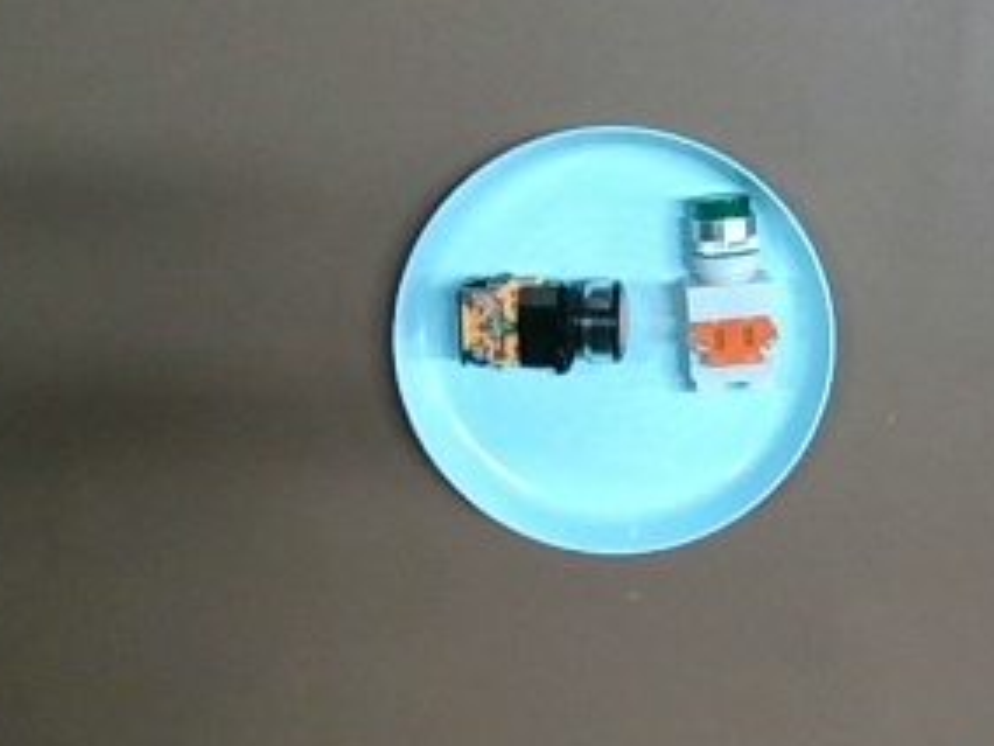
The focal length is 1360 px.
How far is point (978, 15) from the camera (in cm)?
55.9
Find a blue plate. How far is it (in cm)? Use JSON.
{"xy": [610, 460], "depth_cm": 59.1}
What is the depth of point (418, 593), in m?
0.605
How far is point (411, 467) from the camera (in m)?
0.593
